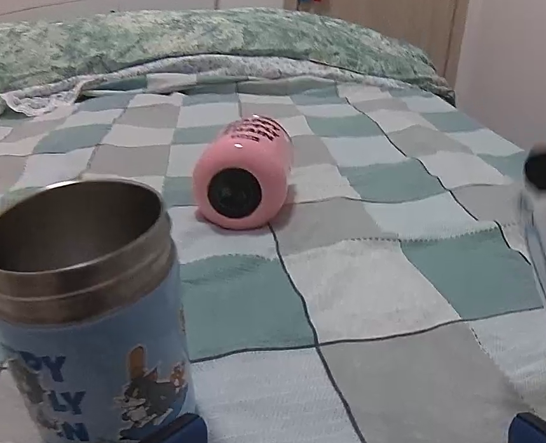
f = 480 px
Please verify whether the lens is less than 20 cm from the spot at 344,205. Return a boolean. False
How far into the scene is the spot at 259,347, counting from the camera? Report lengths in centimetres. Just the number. 26.0
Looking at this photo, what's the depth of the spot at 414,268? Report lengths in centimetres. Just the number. 34.3
